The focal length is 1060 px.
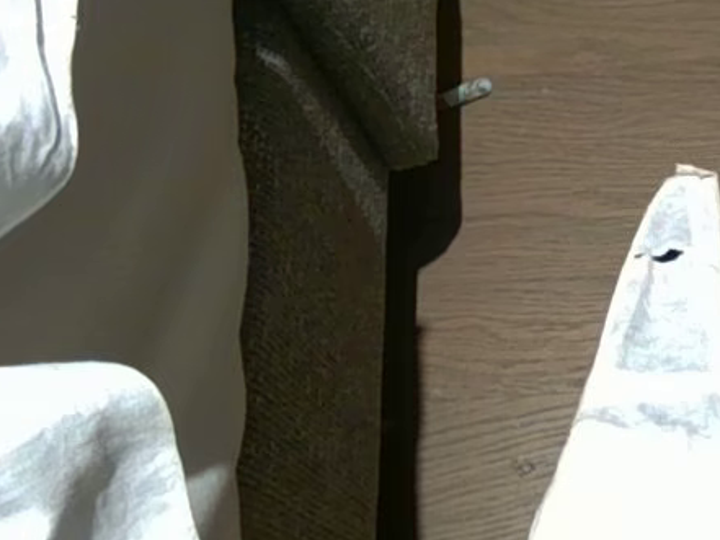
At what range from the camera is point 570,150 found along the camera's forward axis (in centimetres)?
82.8

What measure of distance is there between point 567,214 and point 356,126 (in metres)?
0.23

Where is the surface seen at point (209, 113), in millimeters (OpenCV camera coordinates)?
(-57, -63, 447)

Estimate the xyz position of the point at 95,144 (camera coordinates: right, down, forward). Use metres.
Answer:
(-0.077, -0.038, 0.348)

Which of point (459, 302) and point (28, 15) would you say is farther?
point (459, 302)

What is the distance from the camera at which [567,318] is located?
776 millimetres

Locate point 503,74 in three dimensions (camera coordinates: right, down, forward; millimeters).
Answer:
(118, -162, 872)

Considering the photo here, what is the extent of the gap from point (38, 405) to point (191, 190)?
7.88 inches

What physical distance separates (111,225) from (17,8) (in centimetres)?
9.4

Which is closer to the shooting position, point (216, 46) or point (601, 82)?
point (216, 46)

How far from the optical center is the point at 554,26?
2.875ft

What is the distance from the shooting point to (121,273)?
35.9 centimetres

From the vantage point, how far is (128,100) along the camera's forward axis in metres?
0.38

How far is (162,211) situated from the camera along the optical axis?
394mm

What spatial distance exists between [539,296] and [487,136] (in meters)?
0.15

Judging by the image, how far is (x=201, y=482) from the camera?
39.0 centimetres

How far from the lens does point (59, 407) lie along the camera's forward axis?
9.11 inches

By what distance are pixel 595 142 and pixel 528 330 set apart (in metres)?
0.16

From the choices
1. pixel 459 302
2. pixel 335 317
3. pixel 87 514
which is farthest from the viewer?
pixel 459 302

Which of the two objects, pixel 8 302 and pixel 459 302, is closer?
pixel 8 302

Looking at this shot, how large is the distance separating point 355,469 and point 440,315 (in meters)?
0.23

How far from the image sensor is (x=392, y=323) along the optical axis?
817 millimetres

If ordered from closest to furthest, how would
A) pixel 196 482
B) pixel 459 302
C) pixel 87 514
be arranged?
pixel 87 514 < pixel 196 482 < pixel 459 302
